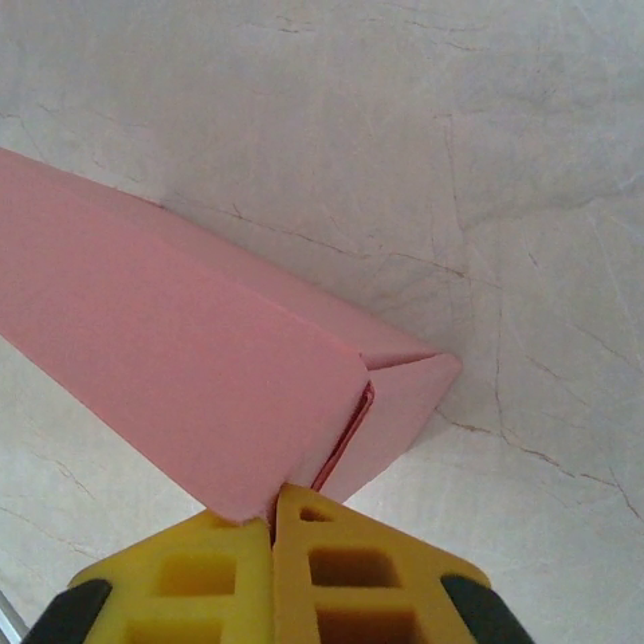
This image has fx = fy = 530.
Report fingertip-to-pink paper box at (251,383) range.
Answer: 2.5 cm.
